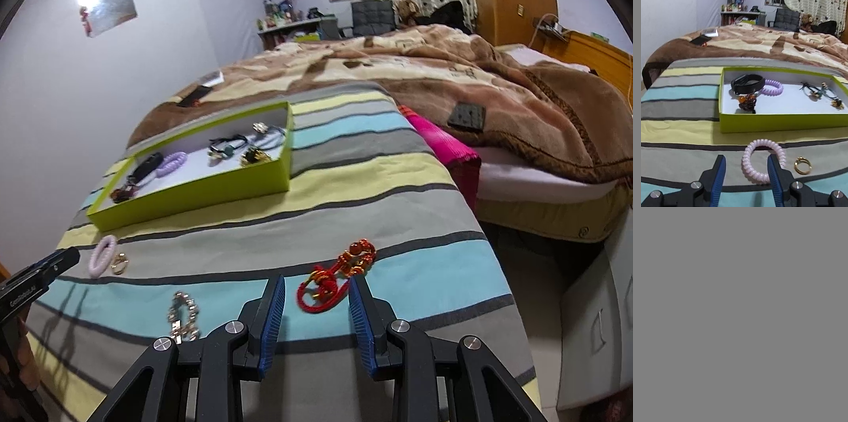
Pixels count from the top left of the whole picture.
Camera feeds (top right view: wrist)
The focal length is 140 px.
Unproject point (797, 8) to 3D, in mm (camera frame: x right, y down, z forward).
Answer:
(931, -1763, 1966)

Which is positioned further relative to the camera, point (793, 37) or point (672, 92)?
point (793, 37)

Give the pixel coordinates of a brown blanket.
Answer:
(793, 44)

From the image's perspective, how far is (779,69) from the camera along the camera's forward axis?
29.8 centimetres

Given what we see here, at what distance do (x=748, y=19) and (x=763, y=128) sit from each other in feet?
8.403

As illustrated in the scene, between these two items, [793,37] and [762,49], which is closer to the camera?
[762,49]

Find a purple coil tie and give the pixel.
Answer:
(773, 87)

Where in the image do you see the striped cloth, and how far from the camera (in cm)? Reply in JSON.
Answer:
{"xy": [668, 130], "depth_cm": 17.9}

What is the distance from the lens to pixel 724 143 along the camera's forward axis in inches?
6.70

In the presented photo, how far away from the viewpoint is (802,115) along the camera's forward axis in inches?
6.82

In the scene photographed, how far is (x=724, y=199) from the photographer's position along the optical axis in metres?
0.113

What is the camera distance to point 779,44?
857 millimetres

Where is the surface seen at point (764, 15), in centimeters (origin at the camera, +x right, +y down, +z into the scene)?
(36.9, -168.1, 225.8)

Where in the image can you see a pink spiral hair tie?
(756, 169)

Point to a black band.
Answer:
(748, 83)

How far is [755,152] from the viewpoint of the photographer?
0.161 m

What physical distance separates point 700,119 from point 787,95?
16.9cm

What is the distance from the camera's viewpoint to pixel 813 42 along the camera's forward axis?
43.14 inches

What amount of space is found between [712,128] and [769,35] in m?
1.091

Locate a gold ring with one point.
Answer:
(803,165)

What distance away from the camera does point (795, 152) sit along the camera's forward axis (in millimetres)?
161

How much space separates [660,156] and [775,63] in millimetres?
370

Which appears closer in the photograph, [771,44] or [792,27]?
[771,44]
